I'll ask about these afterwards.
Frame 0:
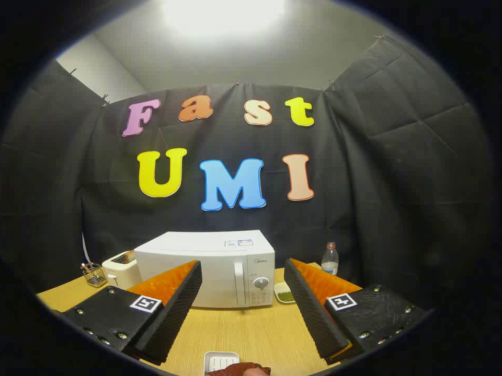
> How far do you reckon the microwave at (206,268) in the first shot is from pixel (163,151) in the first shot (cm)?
About 79.8 centimetres
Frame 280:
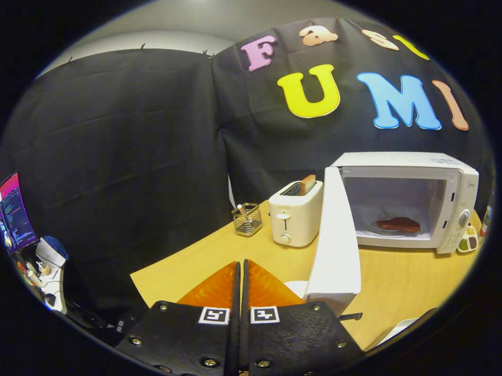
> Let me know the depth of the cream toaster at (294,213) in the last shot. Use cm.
About 39.1 centimetres
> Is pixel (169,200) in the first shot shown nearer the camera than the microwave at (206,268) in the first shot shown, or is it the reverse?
The microwave at (206,268) in the first shot shown
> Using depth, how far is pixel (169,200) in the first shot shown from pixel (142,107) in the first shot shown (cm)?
About 80.3 centimetres
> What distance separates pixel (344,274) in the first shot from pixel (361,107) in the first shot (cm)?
About 111.4 centimetres
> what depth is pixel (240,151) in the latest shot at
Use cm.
About 100.0 centimetres
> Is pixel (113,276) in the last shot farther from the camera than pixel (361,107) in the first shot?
No
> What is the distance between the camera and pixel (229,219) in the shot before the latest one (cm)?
About 86.0 centimetres
